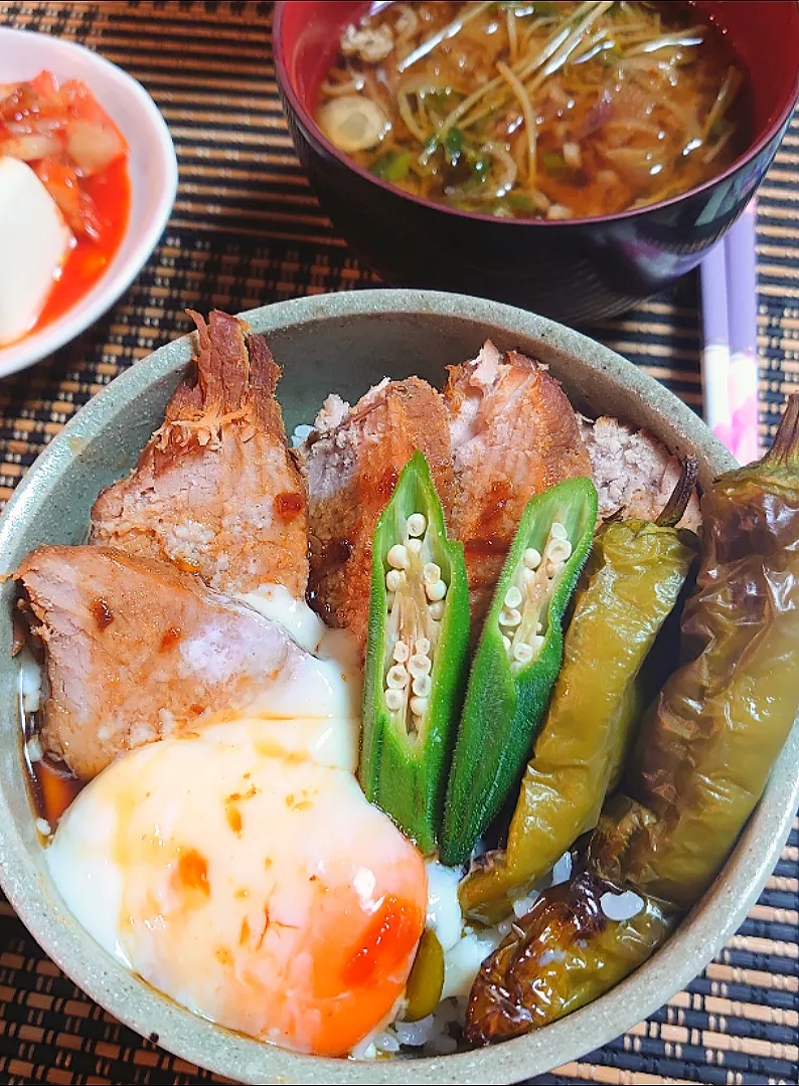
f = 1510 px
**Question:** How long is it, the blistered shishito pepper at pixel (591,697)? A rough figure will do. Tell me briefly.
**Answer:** Around 8 cm, longest side.

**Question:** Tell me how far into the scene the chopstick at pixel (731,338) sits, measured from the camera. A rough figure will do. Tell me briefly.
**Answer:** Somewhere near 33 cm.

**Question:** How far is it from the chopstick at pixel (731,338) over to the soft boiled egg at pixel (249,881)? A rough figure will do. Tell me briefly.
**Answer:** Around 16 cm, point to point.

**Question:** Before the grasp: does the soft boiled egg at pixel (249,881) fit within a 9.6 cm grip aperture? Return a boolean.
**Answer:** True

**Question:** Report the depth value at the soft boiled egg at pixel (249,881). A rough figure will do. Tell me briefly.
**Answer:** Somewhere near 24 cm.

